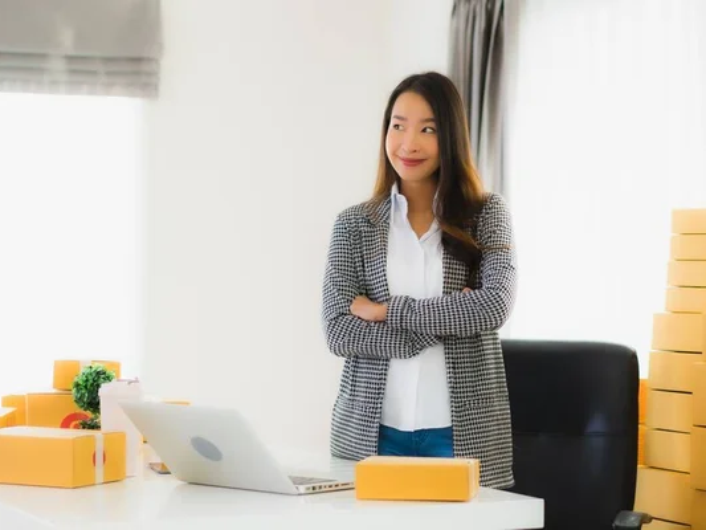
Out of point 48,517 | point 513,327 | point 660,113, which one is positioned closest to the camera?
point 48,517

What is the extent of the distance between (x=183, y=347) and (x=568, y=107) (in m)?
1.80

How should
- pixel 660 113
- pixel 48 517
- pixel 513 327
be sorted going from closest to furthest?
1. pixel 48 517
2. pixel 660 113
3. pixel 513 327

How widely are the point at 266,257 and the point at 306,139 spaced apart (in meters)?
0.50

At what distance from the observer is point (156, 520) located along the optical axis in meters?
1.30

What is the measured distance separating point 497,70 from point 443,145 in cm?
163

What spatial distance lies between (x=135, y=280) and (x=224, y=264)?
354 millimetres

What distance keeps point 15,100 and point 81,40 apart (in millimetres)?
345

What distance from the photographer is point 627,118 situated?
11.3 ft

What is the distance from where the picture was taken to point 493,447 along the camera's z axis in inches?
89.3

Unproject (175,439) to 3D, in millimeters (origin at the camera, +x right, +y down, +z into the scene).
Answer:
(-253, 248, 1603)

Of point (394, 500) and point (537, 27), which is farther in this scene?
point (537, 27)

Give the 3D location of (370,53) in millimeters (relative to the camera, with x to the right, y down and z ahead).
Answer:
(71, -869, 4625)

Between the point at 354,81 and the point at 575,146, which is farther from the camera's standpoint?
the point at 354,81

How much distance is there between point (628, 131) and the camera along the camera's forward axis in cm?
344

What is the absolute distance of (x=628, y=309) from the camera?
341cm

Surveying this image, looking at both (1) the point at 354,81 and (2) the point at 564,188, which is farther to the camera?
(1) the point at 354,81

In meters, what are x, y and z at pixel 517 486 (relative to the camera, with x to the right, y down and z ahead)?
(0.37, 0.50, 2.51)

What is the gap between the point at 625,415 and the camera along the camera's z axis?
7.90 ft

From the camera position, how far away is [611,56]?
3.52 meters

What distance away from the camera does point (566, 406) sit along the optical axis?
248cm

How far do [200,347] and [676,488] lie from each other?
2.23 meters

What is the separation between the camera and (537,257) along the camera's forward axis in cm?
379
